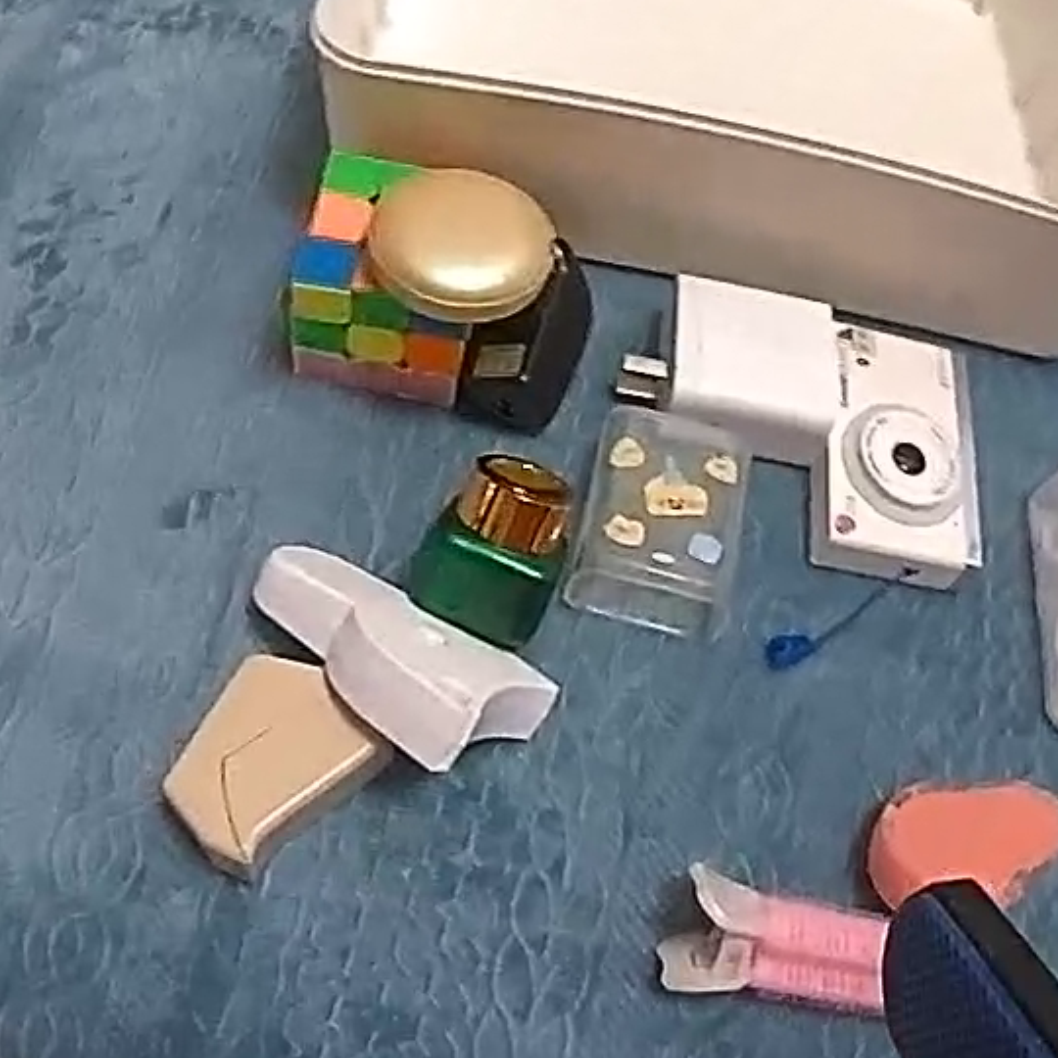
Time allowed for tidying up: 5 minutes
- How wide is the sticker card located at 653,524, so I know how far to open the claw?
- approximately 1.7 inches
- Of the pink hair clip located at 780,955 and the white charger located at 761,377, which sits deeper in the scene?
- the white charger
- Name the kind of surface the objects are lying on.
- Blue textured fabric
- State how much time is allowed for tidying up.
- The time allowed for tidying up is 5 minutes.
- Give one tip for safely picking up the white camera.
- Grip it gently by the sides of its body and avoid touching the lens.
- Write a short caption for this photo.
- Assorted small items beside a white bin
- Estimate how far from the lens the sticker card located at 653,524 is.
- approximately 13.6 inches
